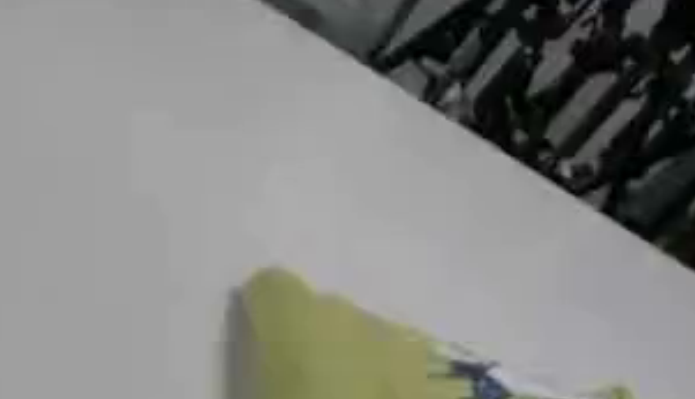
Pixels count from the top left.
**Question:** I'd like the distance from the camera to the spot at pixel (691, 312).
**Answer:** 68.1 centimetres

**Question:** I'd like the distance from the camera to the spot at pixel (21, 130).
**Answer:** 29.4 centimetres

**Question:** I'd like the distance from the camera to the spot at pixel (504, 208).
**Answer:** 58.2 centimetres

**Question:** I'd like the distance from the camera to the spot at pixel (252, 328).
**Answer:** 28.7 centimetres

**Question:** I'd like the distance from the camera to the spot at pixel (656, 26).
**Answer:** 136.7 centimetres

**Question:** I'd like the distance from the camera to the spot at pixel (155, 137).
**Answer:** 35.3 centimetres

